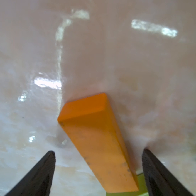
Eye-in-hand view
<question>From the hand camera, give the flat orange block at pixel (92, 134)'s vertical offset from the gripper centerline. Report lengths in centimetres. Just the number. Positive means down.</question>
<answer>-3.7</answer>
<question>What's the left-right separation from the fingertips to the flat orange block at pixel (92, 134) (centimetres)? Just the number. Count right as positive.</question>
<answer>-0.3</answer>
